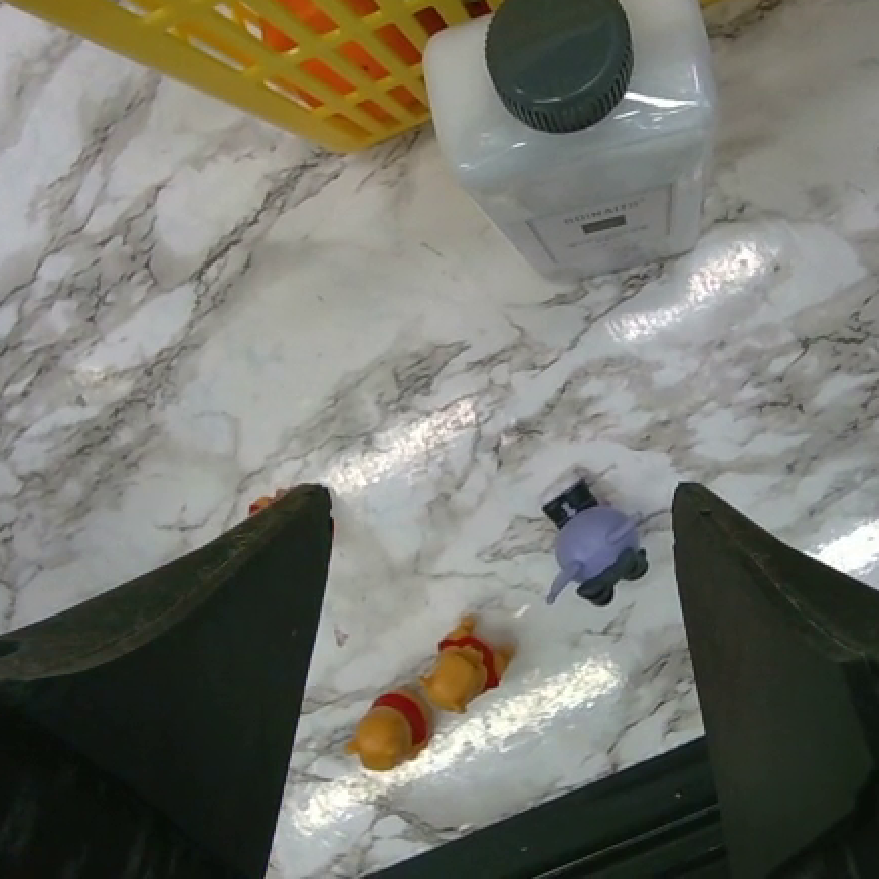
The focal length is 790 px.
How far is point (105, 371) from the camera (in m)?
0.406
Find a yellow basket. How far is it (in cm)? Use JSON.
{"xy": [298, 19], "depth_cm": 24.7}
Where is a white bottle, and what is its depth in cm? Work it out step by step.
Position in the image: (576, 95)
Edges: (443, 148), (714, 97)
Apparent size = sqrt((714 - 443)^2 + (148 - 97)^2) = 276 px
Physical size: about 7.2 cm
Depth = focal length * physical size / apparent size = 790 * 7.2 / 276 = 20.6 cm
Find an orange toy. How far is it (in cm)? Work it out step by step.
Position in the image: (393, 733)
Edges: (368, 711), (417, 753)
Apparent size = sqrt((417 - 368)^2 + (753 - 711)^2) = 65 px
Physical size: about 2.9 cm
Depth = focal length * physical size / apparent size = 790 * 2.9 / 65 = 35.2 cm
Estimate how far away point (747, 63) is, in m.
0.356
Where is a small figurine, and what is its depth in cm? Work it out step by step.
Position in the image: (598, 556)
Edges: (555, 545), (638, 542)
Apparent size = sqrt((638 - 555)^2 + (545 - 542)^2) = 83 px
Physical size: about 3.5 cm
Depth = focal length * physical size / apparent size = 790 * 3.5 / 83 = 33.3 cm
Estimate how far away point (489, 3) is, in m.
0.273
